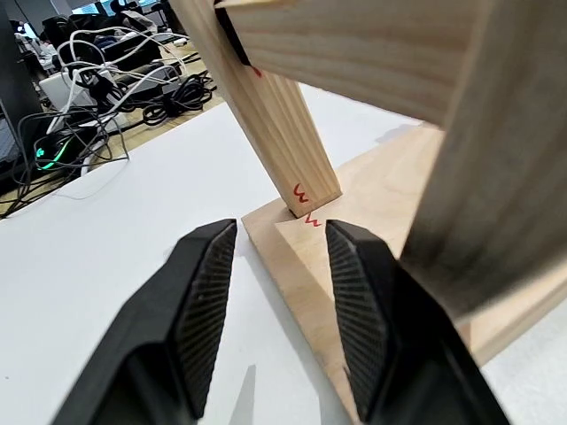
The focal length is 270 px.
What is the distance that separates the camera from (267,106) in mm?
154

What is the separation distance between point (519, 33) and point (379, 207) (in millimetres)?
159

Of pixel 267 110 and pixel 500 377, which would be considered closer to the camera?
pixel 500 377

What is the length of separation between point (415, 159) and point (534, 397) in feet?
0.52

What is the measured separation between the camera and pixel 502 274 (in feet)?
0.18

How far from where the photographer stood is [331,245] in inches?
3.85

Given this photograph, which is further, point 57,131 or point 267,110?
point 57,131

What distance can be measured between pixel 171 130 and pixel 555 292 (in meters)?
0.49

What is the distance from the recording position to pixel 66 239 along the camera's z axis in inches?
11.06

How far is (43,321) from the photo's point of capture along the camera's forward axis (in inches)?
8.07

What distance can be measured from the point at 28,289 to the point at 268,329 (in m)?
0.23

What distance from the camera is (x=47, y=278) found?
0.793 feet

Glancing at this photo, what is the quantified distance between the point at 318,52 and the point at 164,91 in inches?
23.89

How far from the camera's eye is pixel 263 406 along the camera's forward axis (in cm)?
13.1

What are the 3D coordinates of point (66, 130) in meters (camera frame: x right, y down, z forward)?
(-0.361, -0.150, 0.447)

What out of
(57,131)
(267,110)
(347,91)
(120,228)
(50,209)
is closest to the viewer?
(347,91)

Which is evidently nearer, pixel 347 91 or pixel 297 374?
pixel 347 91

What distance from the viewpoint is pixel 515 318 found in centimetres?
11.9

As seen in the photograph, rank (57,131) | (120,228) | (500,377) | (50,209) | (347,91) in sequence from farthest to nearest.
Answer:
1. (57,131)
2. (50,209)
3. (120,228)
4. (500,377)
5. (347,91)

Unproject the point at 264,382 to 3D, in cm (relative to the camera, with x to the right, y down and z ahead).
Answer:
(-0.9, 8.4, 13.8)

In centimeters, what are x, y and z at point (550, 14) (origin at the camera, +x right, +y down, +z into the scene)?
(2.9, -2.2, 2.8)

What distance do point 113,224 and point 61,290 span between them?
3.09 inches

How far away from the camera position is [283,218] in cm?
20.0
